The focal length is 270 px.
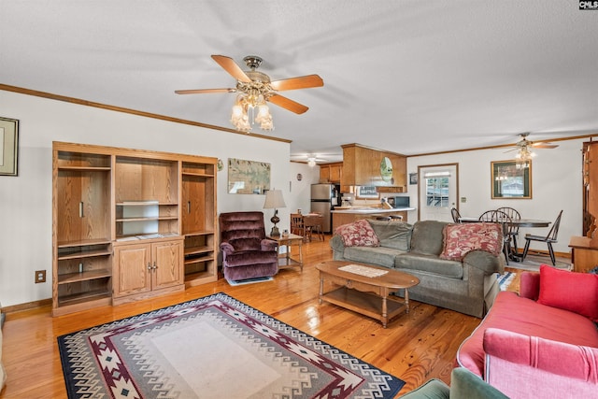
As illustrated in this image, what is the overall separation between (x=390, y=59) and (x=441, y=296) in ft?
8.27

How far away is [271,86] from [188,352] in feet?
7.27

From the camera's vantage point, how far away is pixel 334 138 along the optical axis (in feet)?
17.8

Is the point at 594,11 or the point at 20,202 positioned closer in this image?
the point at 594,11

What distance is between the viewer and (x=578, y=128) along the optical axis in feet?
15.0

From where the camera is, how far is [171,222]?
3.89 metres

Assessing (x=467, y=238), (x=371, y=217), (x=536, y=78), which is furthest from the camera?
(x=371, y=217)

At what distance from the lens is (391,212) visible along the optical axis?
7.12 m

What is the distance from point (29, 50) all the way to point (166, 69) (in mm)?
977

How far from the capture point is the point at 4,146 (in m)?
2.84

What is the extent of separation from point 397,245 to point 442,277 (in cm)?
88

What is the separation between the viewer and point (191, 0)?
62.7 inches

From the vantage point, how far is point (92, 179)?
134 inches

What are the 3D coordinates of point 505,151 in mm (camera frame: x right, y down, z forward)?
(4598, -1063, 6129)

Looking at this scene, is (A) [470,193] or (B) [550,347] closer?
(B) [550,347]

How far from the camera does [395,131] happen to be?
4.86 meters

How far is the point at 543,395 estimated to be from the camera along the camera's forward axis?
1.02 m

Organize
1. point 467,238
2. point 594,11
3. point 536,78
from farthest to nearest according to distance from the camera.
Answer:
point 467,238 → point 536,78 → point 594,11

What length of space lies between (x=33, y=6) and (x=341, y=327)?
3.24 meters

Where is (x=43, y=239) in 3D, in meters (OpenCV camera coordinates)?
(-2.87, 0.45, 3.09)

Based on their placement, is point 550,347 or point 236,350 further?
point 236,350

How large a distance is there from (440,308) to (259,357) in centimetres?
211

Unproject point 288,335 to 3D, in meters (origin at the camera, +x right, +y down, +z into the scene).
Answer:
(-0.10, 1.21, 2.44)
